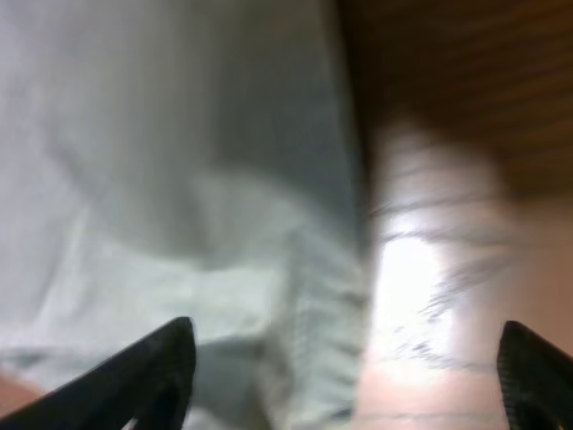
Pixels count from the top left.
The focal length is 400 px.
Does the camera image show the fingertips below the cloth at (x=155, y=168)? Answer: Yes.
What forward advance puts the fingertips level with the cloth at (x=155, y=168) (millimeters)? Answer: 59 millimeters from the fingertips.
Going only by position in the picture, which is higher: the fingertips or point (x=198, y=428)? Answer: The fingertips are higher in the picture.
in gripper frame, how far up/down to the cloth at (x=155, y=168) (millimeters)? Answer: Move the gripper 25 millimeters up.
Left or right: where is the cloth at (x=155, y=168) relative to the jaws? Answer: Confirmed: left.
